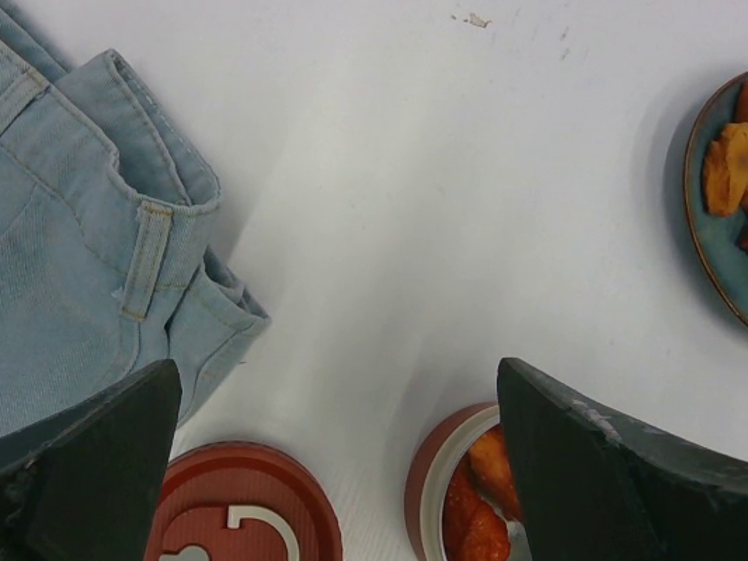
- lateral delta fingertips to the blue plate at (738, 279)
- Roughly 26.8 centimeters to the right.
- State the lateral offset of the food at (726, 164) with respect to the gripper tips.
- Estimate: 25.6 centimeters to the right.
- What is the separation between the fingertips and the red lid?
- The red lid is 17.1 centimeters away.
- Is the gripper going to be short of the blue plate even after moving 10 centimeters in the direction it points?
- Yes
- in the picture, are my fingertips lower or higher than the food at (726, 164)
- The fingertips are lower in the picture.
